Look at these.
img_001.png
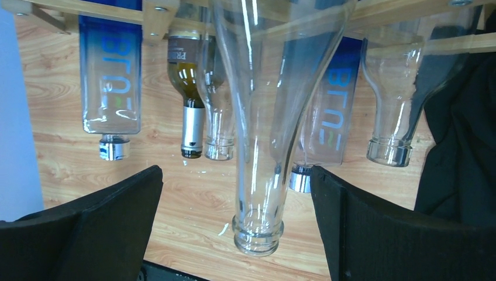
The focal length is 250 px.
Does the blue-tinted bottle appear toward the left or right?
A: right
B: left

B

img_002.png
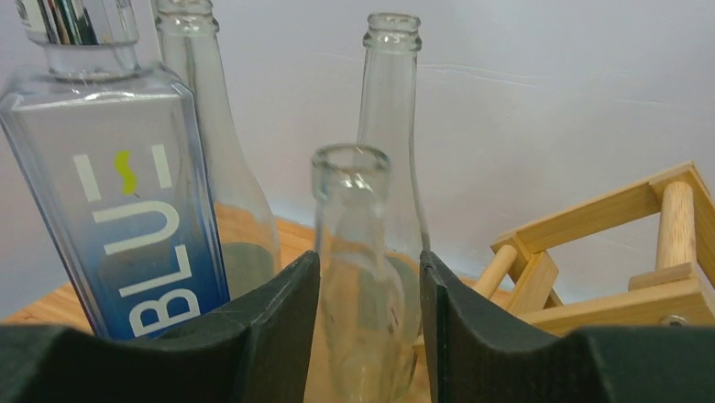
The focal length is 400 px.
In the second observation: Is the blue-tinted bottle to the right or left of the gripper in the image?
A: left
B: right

A

